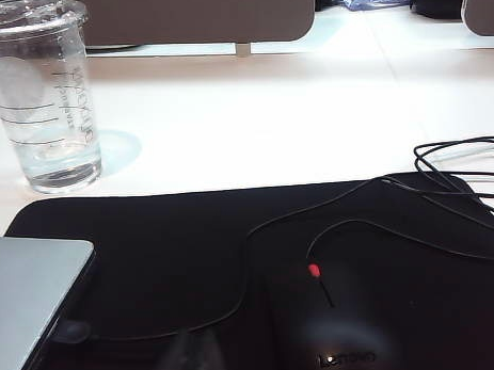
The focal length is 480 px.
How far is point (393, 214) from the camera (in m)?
0.361
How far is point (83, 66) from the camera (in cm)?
38.6
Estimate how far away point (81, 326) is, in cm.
26.5
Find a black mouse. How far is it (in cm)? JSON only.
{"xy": [338, 351], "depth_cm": 22.6}
